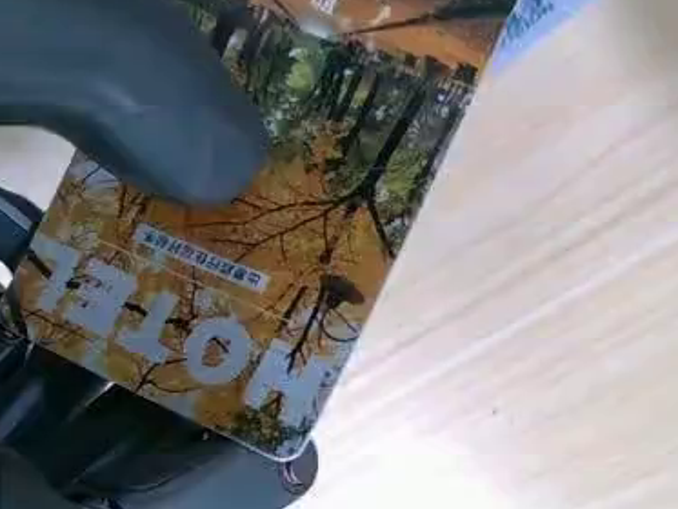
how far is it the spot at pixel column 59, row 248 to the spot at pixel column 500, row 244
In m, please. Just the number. 0.150
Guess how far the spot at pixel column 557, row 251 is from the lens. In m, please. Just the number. 0.249
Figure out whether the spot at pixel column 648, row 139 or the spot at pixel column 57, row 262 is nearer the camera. spot at pixel column 57, row 262
